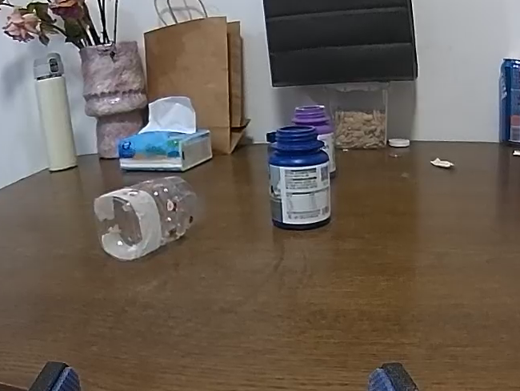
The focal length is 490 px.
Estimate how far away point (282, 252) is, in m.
0.447
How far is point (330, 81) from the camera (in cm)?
79.8
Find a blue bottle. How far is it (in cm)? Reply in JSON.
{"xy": [296, 164], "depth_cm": 47.1}
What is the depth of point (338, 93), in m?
0.885
